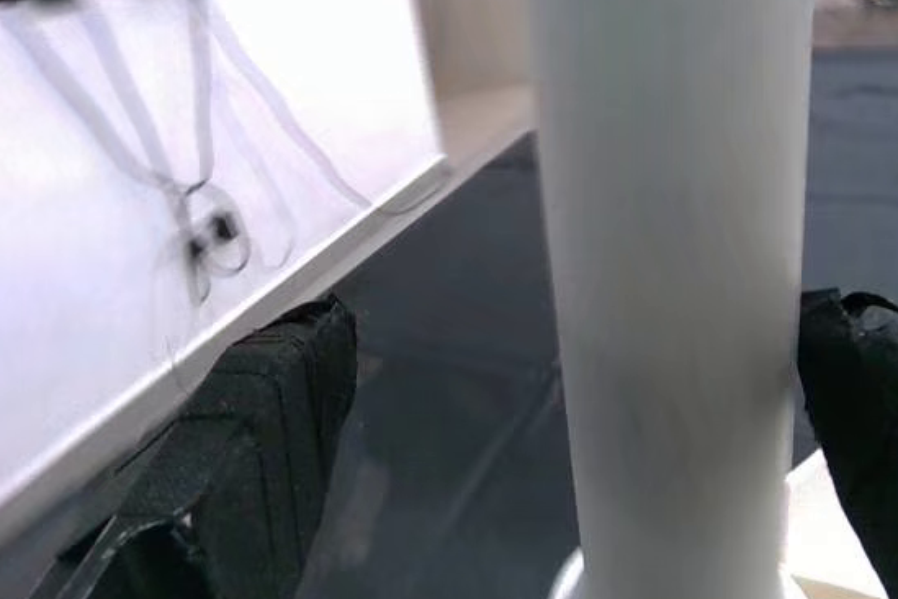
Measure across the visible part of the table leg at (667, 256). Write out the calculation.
Real size ≈ 3.2 cm
Edges: (551, 257), (801, 256)
Size in pixels = √((801 − 551)² + (257 − 256)²) = 250 px
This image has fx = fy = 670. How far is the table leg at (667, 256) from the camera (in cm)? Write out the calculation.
Depth = focal length × real size ÷ size in pixels = 670 × 3.2 ÷ 250 = 8.6 cm
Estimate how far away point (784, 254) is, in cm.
8.3
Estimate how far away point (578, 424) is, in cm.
9.8
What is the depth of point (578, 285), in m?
0.088
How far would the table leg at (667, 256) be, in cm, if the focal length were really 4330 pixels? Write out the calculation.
Depth = focal length × real size ÷ size in pixels = 4330 × 3.2 ÷ 250 = 55.4 cm
